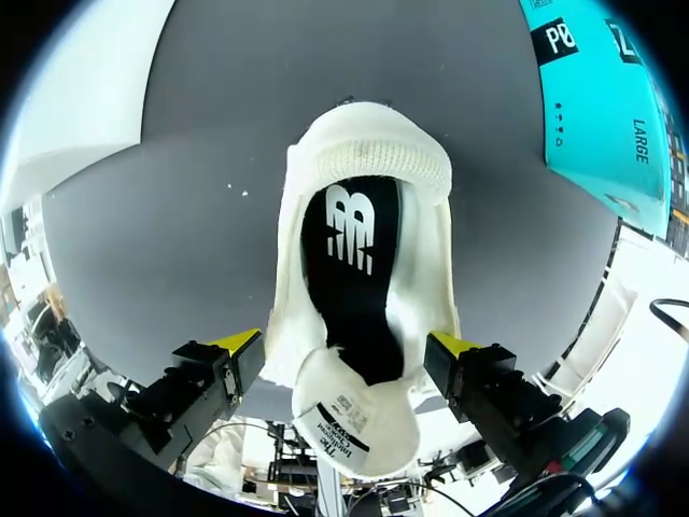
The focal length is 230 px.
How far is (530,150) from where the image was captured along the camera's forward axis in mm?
157

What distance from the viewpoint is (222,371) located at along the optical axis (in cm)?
6.3

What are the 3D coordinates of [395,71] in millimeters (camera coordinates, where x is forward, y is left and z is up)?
(131, -38, 140)

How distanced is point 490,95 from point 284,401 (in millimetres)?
425

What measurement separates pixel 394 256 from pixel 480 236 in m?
0.109

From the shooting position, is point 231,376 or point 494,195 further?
point 494,195

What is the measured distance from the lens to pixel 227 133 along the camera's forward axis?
0.139m

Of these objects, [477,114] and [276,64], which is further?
[477,114]

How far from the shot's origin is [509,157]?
0.161 m

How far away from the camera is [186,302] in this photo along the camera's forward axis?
190 millimetres

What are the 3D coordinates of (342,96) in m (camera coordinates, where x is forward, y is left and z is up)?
(0.137, 0.003, 0.115)

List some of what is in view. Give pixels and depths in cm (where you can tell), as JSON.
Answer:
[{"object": "tongue", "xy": [355, 421]}, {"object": "dark insole", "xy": [355, 260], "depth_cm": 14.4}]

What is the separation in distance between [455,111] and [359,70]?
0.276 feet

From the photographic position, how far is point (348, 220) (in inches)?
5.24

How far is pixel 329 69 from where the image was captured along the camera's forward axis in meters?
0.128

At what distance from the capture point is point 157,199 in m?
0.149

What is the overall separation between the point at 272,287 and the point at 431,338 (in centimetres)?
14.0
